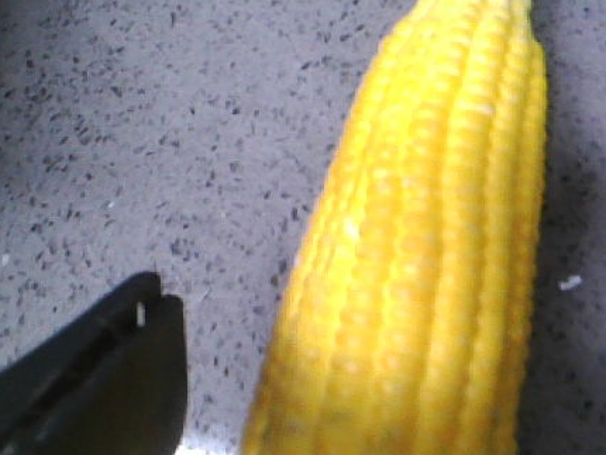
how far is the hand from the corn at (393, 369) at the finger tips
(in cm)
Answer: 0.9 cm
